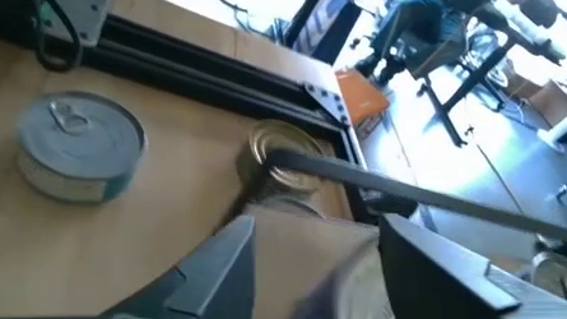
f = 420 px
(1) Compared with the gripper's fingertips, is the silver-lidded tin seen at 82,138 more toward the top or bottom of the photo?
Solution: The silver-lidded tin seen at 82,138 is nearer the top of the photo than the gripper's fingertips.
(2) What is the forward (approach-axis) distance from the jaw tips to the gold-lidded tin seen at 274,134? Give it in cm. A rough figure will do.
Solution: Close to 32 cm.
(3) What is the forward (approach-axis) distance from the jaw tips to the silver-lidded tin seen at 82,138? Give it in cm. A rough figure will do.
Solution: Close to 19 cm.
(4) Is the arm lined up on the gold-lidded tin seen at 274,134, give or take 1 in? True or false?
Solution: False.
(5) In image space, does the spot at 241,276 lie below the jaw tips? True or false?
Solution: True.
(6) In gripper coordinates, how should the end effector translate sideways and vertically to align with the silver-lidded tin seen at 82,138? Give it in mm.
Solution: Move the gripper 156 mm left and 33 mm down.
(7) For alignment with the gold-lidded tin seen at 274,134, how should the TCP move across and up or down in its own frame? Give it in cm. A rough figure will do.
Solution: The sideways and vertical offset from the gripper's axis to the gold-lidded tin seen at 274,134 is 2 cm left and 7 cm down.
